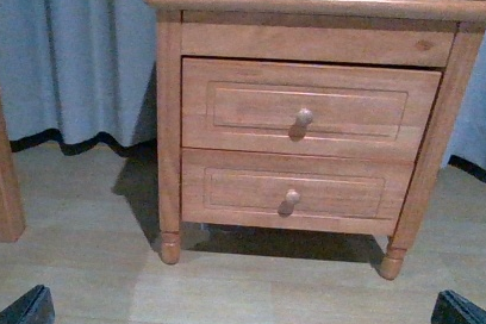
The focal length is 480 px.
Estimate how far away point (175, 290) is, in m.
0.846
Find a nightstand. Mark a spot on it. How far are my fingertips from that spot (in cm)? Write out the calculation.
Where the fingertips would meet: pixel (240, 307), depth ~ 10.2 cm
Nightstand: pixel (311, 83), depth ~ 67.8 cm
Forward = object depth - fingertip depth = 67.8 - 10.2 = 57.6 cm
Right of the fingertips ~ 15.2 cm
Down from the fingertips ~ -19.7 cm
Distance = sqrt(forward**2 + right**2 + down**2) = sqrt(57.6**2 + 15.2**2 + (-19.7)**2) = 62.7 cm
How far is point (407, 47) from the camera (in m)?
0.637
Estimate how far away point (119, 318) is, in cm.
77.8
